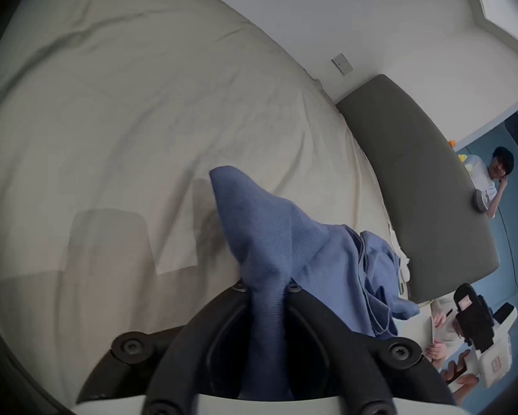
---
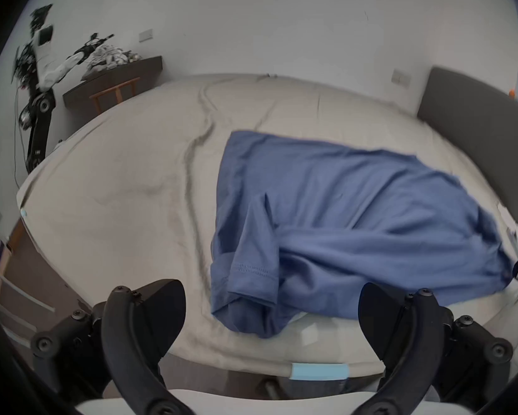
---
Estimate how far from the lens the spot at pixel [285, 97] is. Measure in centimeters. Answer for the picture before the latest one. I'd say 34.9 cm.
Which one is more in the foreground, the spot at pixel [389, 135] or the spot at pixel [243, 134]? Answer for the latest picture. It's the spot at pixel [243, 134].
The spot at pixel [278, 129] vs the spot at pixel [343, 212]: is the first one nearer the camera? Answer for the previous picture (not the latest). yes
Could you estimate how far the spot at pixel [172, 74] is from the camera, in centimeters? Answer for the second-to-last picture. Estimated at 14.5 cm.
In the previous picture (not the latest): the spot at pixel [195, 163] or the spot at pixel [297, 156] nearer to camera The spot at pixel [195, 163] is nearer the lens.
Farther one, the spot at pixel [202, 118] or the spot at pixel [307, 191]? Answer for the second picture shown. The spot at pixel [202, 118], by depth.
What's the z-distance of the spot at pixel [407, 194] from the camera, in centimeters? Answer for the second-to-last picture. That's 69.5 cm.
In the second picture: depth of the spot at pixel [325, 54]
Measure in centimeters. It's roughly 88.6 cm from the lens.
